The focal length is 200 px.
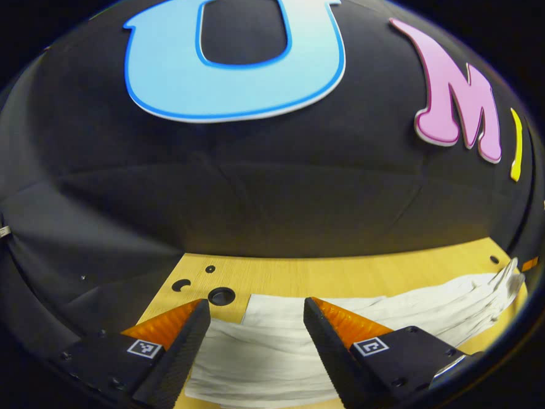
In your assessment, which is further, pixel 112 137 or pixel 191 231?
pixel 191 231

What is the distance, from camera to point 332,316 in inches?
4.14

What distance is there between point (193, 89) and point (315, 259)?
457 mm

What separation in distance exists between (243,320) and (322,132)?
358 mm

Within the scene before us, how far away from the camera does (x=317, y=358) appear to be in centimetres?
20.5

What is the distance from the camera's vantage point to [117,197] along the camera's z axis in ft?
1.01

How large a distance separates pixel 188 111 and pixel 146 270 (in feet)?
1.50

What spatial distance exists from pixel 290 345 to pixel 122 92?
1.686ft

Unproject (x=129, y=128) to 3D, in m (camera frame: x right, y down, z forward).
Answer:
(-0.215, -0.138, 0.222)

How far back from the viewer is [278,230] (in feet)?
1.22

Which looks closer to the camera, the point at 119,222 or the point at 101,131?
the point at 101,131

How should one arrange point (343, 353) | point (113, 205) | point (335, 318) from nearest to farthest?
point (343, 353), point (335, 318), point (113, 205)

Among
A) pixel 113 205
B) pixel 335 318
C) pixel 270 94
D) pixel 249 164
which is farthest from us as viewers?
pixel 113 205

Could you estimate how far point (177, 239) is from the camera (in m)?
0.41

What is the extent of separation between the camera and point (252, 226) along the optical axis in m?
0.37

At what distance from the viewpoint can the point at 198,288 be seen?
35.4cm

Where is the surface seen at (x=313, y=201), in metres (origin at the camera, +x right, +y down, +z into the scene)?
(0.068, -0.005, 0.317)

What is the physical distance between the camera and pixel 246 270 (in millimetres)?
420

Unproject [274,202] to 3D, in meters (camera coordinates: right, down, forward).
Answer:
(0.003, -0.004, 0.321)

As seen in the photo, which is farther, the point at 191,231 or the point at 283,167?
the point at 191,231

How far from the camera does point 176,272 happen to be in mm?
397

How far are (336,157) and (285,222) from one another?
0.16m

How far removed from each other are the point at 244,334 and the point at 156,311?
17.9cm
